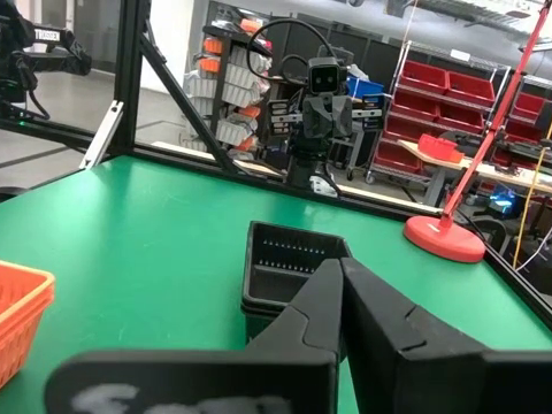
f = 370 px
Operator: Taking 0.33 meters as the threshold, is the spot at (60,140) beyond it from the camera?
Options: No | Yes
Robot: Yes
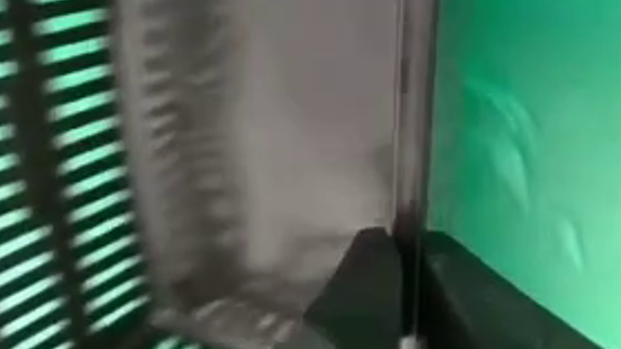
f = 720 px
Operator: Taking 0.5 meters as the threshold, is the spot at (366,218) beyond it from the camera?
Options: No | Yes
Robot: No
